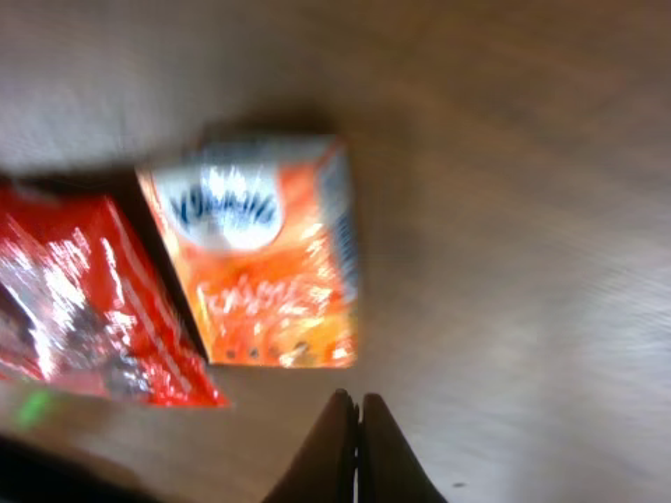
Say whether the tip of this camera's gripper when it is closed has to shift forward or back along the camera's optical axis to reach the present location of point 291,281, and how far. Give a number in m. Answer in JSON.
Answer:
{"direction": "forward", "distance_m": 0.047}

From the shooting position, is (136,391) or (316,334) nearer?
(316,334)

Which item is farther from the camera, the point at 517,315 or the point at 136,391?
the point at 136,391

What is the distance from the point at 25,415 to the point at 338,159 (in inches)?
11.35

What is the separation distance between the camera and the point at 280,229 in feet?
0.431

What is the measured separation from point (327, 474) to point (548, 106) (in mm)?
105

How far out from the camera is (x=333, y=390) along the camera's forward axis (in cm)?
20.4

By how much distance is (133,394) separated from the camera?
190 millimetres

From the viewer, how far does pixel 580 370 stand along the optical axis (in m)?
0.162

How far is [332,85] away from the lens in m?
0.130

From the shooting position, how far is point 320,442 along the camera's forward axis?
0.232 feet

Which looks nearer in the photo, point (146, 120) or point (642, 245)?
point (642, 245)

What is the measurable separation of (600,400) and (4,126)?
0.802 ft

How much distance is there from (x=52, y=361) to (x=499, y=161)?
0.181 meters

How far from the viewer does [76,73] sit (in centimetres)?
15.0

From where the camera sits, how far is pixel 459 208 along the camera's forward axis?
140mm

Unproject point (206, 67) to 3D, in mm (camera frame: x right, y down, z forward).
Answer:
(-38, -55, 137)

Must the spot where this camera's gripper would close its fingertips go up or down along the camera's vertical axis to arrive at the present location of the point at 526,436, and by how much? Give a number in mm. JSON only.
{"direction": "down", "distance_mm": 44}

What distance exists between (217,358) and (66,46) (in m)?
0.113

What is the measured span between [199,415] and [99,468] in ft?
0.419

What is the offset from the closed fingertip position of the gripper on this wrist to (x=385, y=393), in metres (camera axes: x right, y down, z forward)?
(0.018, 0.027, 0.101)

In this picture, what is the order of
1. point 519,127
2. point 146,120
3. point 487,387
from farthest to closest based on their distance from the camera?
point 487,387, point 146,120, point 519,127

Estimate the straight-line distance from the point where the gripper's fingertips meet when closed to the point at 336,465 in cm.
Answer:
3.2

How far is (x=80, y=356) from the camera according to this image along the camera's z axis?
0.584ft

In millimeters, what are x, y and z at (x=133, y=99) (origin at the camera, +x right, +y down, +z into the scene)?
(-65, -49, 149)

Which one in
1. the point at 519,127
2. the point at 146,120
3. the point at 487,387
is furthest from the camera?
the point at 487,387

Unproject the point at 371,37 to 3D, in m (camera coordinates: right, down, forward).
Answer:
(0.010, -0.057, 0.120)
